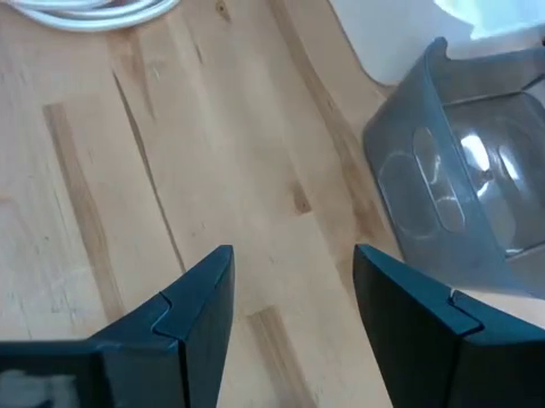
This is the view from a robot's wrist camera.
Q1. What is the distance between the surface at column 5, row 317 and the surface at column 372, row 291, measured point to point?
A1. Roughly 7.2 inches

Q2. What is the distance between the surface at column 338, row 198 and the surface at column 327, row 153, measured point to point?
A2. Roughly 1.3 inches

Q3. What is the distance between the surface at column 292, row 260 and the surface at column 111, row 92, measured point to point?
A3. Roughly 5.9 inches

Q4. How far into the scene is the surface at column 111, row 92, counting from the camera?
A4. Roughly 8.8 inches

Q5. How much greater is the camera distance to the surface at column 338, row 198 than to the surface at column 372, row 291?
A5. Roughly 5.9 inches

